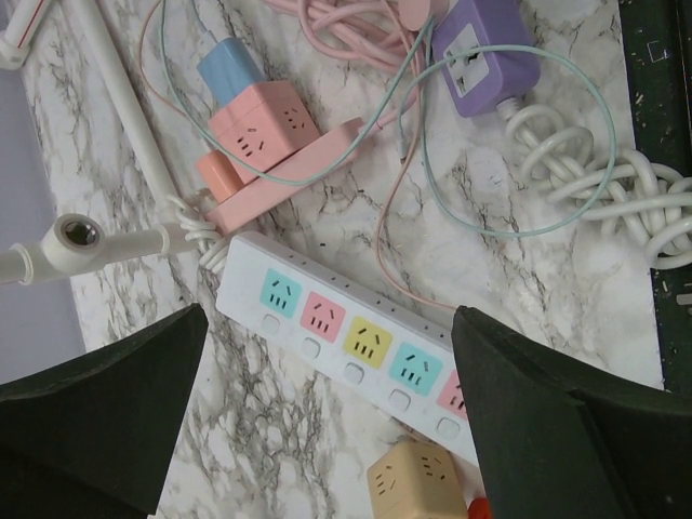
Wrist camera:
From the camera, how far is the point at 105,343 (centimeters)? 61.3 centimeters from the camera.
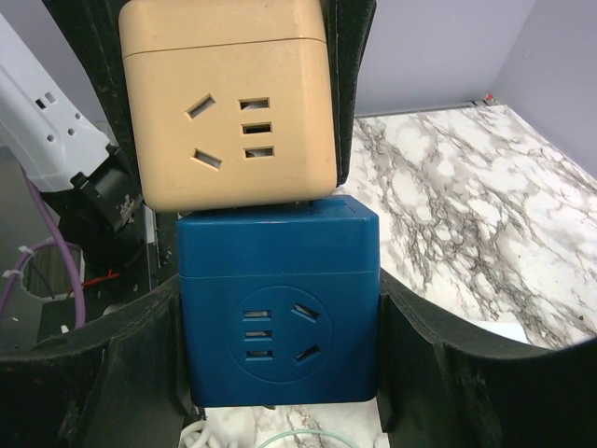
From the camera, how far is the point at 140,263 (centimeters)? 44.3 centimeters from the camera.
